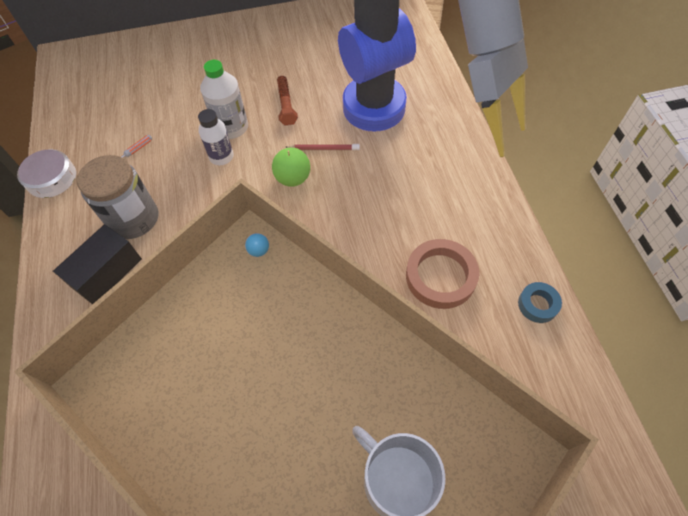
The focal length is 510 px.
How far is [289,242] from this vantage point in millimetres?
813

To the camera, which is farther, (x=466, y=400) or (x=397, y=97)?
(x=397, y=97)

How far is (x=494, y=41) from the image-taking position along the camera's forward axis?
542 millimetres

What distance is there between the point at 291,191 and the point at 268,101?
0.721ft

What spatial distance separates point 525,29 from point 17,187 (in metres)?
2.259

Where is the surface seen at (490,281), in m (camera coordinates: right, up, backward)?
(0.224, -0.036, -0.774)

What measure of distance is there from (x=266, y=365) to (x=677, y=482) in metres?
1.360

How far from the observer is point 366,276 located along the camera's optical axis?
70.2 centimetres

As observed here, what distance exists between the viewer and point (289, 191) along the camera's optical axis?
866mm

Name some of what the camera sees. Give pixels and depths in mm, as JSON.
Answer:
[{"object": "mug", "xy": [402, 474], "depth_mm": 638}, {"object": "can", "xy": [46, 173], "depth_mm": 853}, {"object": "box", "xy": [98, 264], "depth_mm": 740}]

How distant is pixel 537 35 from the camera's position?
7.763 feet

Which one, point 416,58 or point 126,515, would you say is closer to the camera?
point 126,515

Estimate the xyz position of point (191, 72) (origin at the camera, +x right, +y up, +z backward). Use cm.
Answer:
(-30.6, 37.1, -101.6)

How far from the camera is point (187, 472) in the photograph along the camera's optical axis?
649 mm

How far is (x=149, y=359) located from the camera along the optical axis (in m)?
0.724

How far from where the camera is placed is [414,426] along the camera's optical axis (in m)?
0.670

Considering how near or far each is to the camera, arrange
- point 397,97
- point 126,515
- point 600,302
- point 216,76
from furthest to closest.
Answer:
point 600,302 > point 397,97 > point 216,76 > point 126,515

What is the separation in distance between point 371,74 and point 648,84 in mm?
1933
